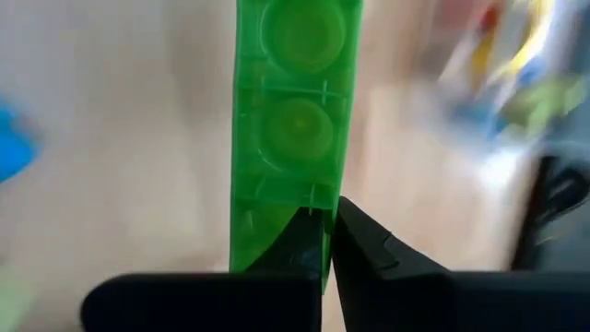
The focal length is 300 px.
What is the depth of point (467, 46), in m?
0.21
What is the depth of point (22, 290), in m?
0.19
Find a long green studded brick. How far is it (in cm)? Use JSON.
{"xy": [298, 33], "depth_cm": 8.2}
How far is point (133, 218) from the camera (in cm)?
20.4
